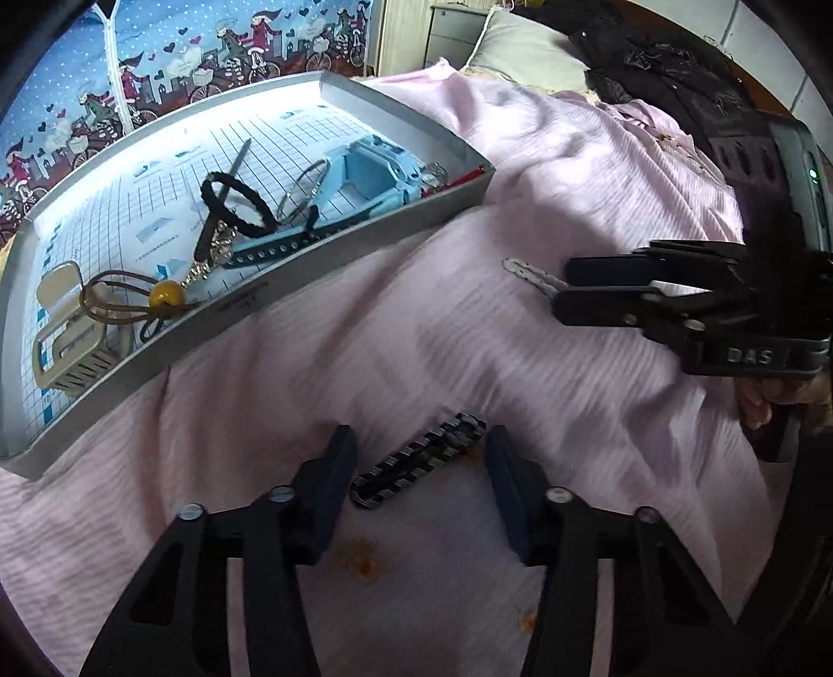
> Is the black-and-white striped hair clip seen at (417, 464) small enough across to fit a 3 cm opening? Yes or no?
yes
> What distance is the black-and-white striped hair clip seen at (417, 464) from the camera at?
Depth: 11.0 cm.
